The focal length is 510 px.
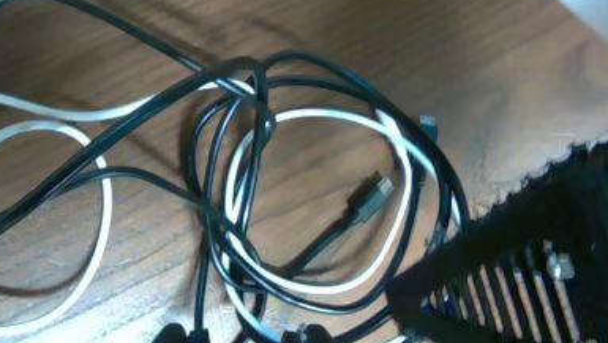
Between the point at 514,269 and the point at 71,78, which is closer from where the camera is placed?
the point at 514,269

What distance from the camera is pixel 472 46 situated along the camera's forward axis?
0.28 metres

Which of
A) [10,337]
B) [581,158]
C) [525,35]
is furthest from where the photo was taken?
[525,35]

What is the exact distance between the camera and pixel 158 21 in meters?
0.20

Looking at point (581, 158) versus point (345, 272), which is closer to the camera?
point (581, 158)

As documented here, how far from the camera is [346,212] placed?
24.3 cm

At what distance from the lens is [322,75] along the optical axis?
0.24 metres

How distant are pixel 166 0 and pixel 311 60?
0.07 meters

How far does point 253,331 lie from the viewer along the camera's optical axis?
216 mm

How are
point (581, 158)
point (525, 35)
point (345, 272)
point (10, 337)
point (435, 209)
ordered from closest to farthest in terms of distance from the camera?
point (581, 158), point (10, 337), point (345, 272), point (435, 209), point (525, 35)

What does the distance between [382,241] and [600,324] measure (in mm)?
140

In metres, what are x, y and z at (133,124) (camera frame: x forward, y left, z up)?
(0.191, 0.066, 0.018)

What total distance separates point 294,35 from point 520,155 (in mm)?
147

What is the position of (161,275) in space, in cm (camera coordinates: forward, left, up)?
(20.1, 5.7, -4.2)

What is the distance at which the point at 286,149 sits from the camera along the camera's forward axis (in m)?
0.23

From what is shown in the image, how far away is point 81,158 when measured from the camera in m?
0.18

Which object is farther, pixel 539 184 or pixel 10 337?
pixel 10 337

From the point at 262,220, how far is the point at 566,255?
13.0cm

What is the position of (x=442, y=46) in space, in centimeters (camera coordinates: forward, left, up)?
(27.5, -7.1, 6.5)

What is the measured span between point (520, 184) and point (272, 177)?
15.0 centimetres

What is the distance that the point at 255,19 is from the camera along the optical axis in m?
0.23

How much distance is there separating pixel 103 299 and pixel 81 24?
0.11 metres

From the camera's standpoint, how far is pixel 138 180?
7.80 inches
